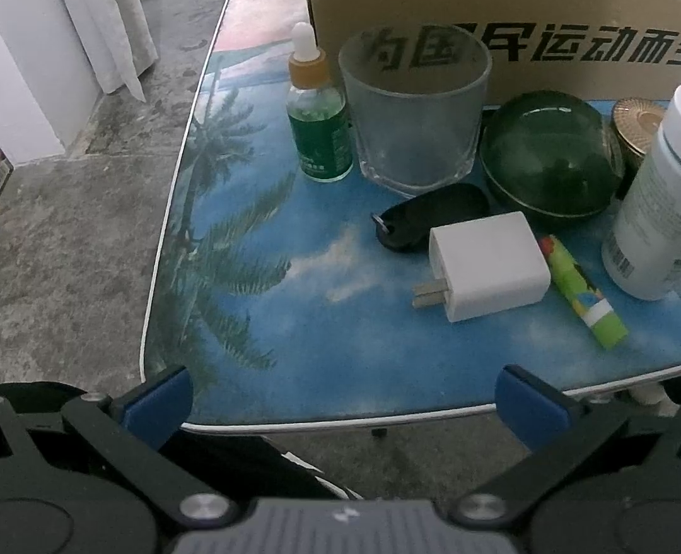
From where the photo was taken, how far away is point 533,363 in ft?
0.693

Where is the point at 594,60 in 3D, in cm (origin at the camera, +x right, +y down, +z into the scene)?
(17.6, -14.8, 26.7)

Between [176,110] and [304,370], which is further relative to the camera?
[176,110]

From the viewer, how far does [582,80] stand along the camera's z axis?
0.933 ft

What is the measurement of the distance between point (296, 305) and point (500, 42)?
0.202m

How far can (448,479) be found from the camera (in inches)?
26.33

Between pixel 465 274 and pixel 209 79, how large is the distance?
28.3cm

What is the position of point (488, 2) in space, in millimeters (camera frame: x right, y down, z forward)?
(86, -158, 230)

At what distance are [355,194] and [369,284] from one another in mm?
63

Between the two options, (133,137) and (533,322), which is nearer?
(533,322)

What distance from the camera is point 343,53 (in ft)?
0.766

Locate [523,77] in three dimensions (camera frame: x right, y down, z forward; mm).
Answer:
(125, -135, 282)

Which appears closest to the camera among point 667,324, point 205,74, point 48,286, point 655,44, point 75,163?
point 667,324

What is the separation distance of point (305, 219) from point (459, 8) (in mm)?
156

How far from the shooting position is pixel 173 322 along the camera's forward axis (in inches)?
9.72

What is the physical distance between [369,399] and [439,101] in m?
0.144

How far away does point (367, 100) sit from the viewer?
0.733 ft

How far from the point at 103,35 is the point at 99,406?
128.6cm

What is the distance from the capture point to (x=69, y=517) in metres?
0.052

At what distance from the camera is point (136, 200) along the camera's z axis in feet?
3.318

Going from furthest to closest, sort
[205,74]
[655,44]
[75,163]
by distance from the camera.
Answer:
[75,163] > [205,74] > [655,44]

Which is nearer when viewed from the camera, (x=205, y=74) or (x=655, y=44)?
(x=655, y=44)

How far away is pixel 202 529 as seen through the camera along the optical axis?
0.057 metres
